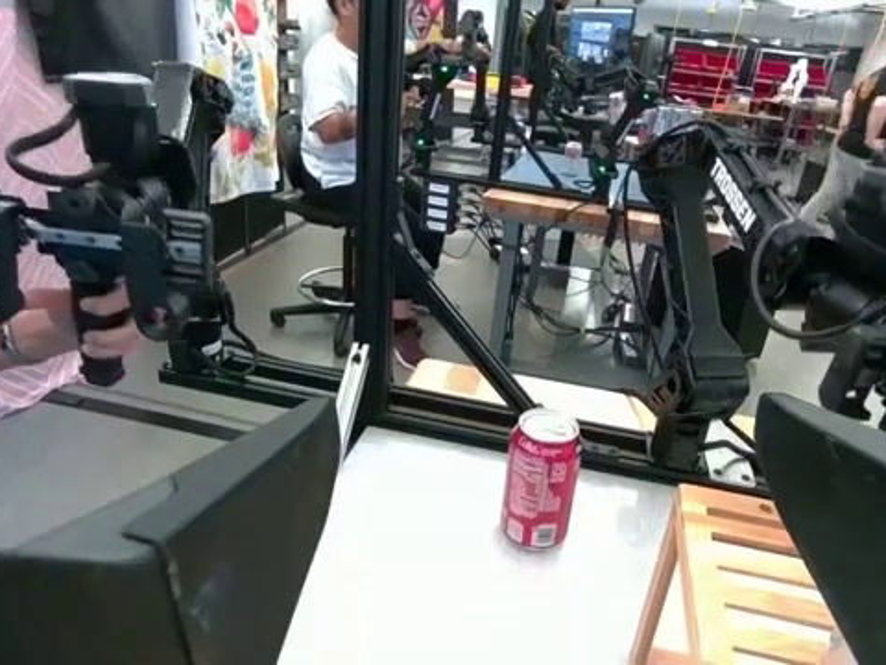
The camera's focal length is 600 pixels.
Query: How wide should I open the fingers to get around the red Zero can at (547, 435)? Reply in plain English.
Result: Around 2.3 in, I'd say.
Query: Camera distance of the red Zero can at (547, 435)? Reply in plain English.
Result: The depth is 20.6 in.
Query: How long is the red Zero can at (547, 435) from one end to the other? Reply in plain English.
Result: Approximately 5.1 in.
